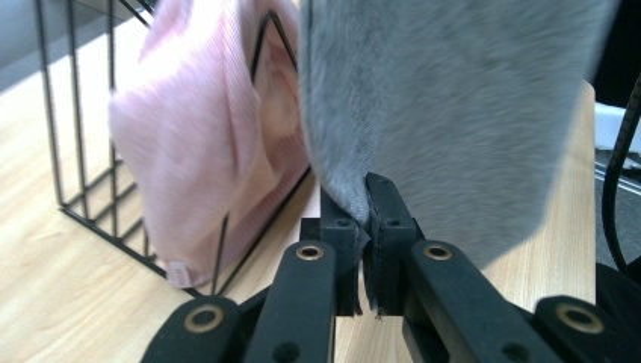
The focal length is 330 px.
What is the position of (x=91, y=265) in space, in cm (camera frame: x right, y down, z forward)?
(-17.7, 6.4, 25.0)

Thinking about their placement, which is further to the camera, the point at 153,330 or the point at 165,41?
the point at 153,330

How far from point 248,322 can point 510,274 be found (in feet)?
0.901

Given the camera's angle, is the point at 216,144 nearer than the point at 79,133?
Yes

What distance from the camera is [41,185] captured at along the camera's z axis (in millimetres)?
286

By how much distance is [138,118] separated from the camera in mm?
149

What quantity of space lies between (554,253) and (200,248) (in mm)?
292

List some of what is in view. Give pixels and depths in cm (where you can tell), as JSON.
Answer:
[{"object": "pink knitted cloth", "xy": [197, 144], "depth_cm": 14.4}, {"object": "black wire rack", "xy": [77, 136]}]

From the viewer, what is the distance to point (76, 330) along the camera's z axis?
225mm

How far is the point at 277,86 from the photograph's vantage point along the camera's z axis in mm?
189

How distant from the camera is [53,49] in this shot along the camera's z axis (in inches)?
50.37

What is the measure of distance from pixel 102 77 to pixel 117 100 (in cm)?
28.0

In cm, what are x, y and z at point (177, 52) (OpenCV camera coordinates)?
(-6.0, -5.4, 13.7)

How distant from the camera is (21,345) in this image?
21.7 cm

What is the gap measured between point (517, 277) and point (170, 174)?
0.274 meters

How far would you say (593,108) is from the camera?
0.400 metres

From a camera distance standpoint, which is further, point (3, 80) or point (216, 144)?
point (3, 80)

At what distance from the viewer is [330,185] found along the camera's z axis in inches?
3.63
